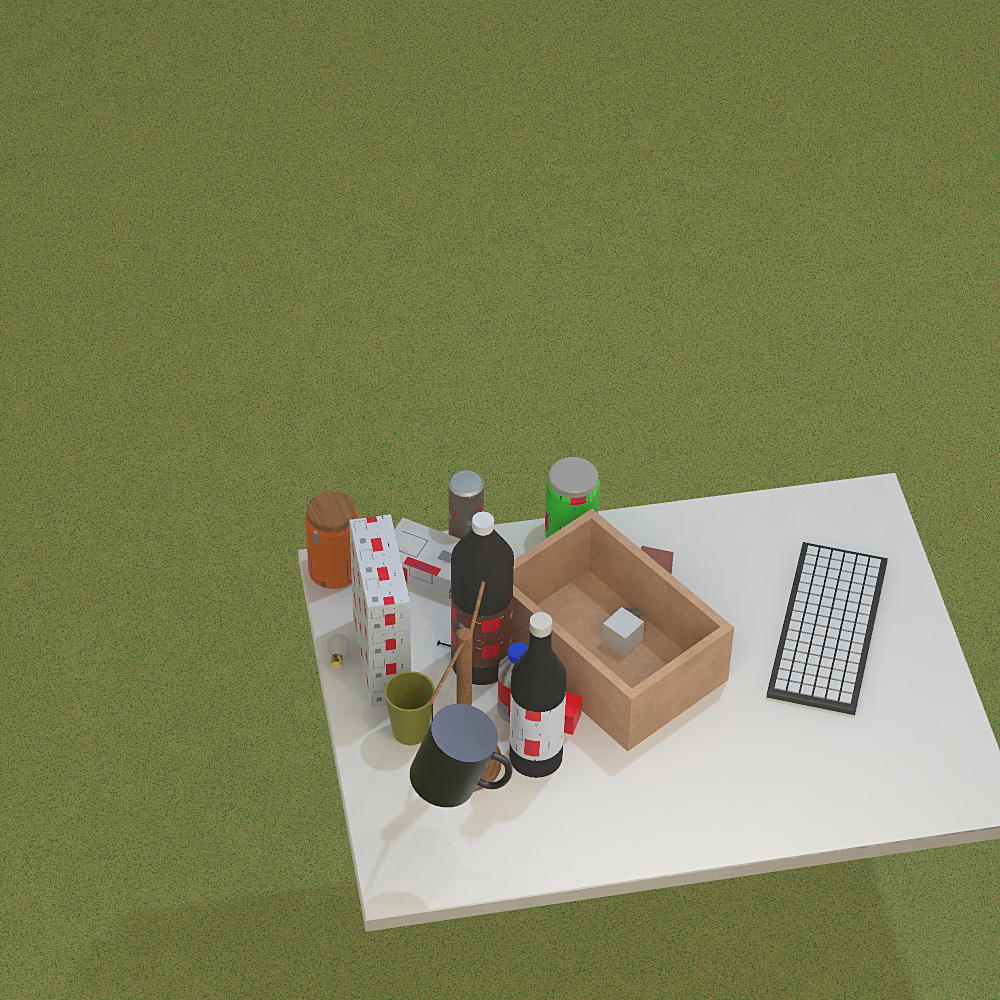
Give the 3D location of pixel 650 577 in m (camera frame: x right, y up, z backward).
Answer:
(0.219, -0.113, -4.132)

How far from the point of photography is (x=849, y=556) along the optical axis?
4.274 metres

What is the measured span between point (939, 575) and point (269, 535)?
1.260 m

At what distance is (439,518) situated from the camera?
539.3cm

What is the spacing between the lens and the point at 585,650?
4012mm

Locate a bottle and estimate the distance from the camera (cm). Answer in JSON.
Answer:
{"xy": [537, 704], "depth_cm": 388.6}

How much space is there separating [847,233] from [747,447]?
26.19 inches

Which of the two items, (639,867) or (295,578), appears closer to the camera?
(639,867)

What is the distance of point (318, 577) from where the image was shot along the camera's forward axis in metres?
4.223

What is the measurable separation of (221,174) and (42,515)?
1016mm

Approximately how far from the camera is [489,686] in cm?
411.9

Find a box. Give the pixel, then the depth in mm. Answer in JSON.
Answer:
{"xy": [379, 603], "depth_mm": 3930}

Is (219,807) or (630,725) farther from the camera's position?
(219,807)

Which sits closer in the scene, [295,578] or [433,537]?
[433,537]

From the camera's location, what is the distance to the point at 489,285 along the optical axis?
5.826m

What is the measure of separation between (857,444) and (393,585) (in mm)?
1811

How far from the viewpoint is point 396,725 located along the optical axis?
401.3cm

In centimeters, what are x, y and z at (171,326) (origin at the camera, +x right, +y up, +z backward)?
(-66.3, 35.0, -573.3)

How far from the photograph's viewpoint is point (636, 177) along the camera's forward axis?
605.6cm
